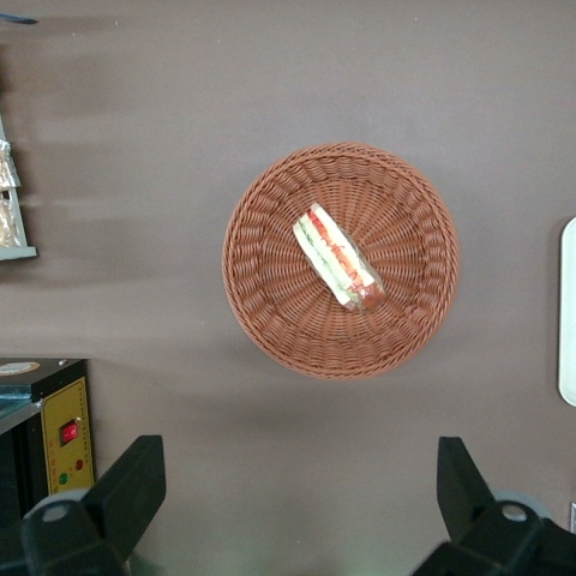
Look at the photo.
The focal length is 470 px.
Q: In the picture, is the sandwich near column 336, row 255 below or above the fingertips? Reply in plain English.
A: In the picture, the sandwich near column 336, row 255 is above the fingertips.
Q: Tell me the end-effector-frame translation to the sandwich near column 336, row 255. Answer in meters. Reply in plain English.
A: Expressed in the hand's own frame, the displacement to the sandwich near column 336, row 255 is 0.011 metres to the right, 0.035 metres up and 0.380 metres forward.
